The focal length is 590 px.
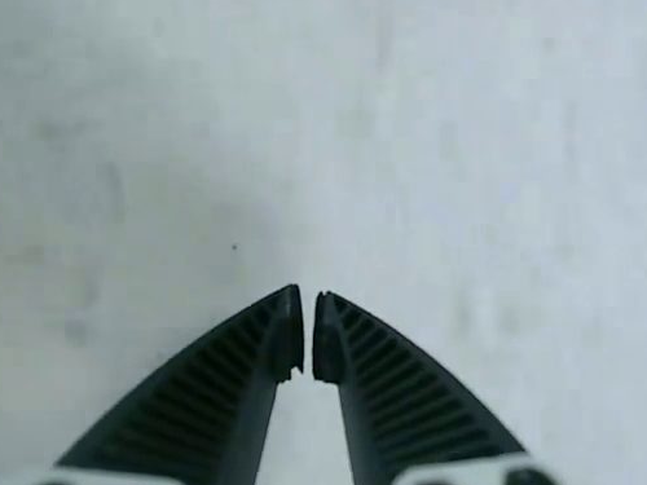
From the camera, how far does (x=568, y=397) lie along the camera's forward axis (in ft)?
0.500

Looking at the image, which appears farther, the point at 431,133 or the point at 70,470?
the point at 431,133

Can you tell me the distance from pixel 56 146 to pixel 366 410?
10.4 cm

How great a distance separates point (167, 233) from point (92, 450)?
0.237ft

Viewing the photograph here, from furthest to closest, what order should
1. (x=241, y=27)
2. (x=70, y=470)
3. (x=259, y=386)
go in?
(x=241, y=27) > (x=259, y=386) > (x=70, y=470)

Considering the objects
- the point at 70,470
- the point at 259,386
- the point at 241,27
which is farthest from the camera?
the point at 241,27

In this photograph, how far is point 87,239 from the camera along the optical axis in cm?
14.9

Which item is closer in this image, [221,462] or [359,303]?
[221,462]

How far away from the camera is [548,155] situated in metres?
0.146

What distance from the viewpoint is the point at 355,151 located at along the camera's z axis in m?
0.145

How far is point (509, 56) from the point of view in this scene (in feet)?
0.472

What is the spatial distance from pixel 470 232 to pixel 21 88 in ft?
0.387

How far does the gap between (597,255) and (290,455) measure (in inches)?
3.66

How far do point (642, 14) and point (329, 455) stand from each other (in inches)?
5.36

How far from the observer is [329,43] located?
14.4 cm

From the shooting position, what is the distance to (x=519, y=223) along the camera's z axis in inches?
5.80

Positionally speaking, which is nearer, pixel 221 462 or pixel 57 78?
pixel 221 462

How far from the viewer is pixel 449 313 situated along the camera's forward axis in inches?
5.89

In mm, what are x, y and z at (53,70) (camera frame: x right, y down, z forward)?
(-67, -43, 145)

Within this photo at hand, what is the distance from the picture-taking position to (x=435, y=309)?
0.150m

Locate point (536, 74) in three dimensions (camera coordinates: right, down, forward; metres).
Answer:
(0.053, -0.042, 0.144)

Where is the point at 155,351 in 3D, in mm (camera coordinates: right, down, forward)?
(-43, 28, 152)

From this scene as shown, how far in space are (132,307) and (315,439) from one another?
0.057 m
